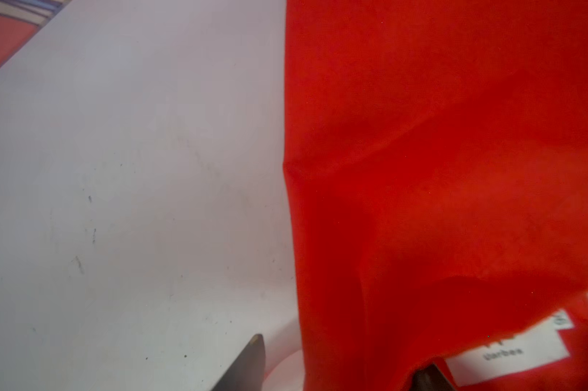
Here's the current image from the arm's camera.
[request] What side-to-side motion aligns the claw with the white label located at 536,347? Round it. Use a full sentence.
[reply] The off-center distance of the white label located at 536,347 from the gripper centerline is 3in to the right.
